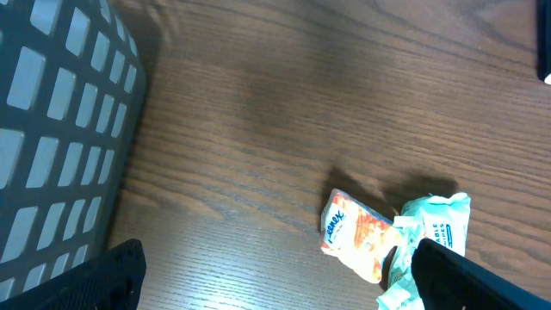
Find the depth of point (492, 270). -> about 10.0 in
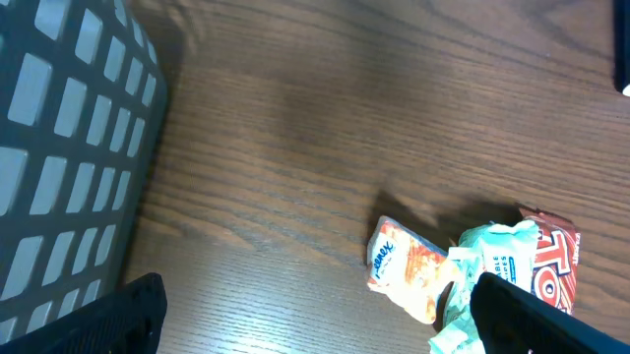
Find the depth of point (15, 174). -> about 4.8 in
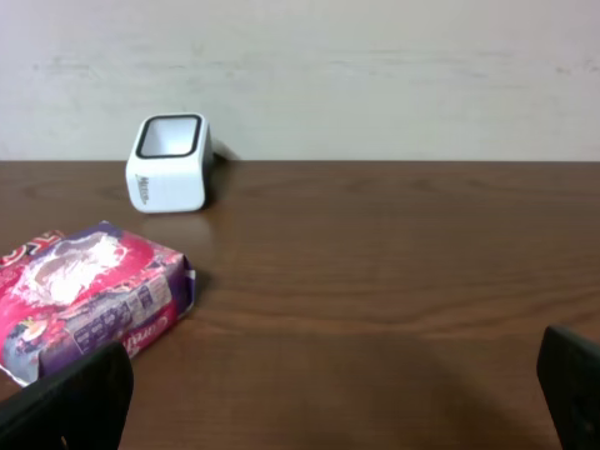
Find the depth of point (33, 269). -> about 12.2 in
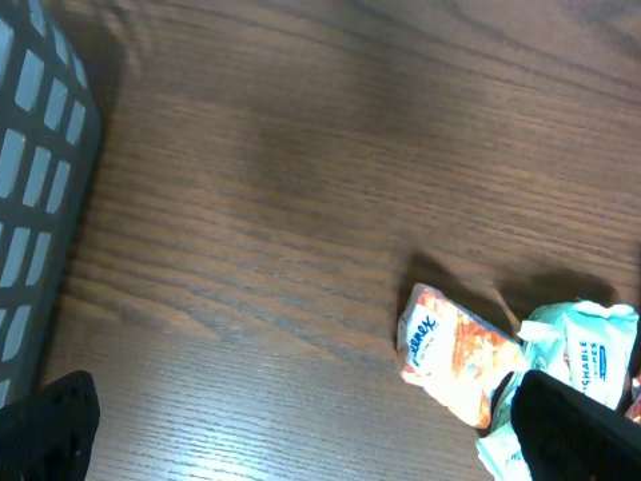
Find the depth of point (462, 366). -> about 8.7 in
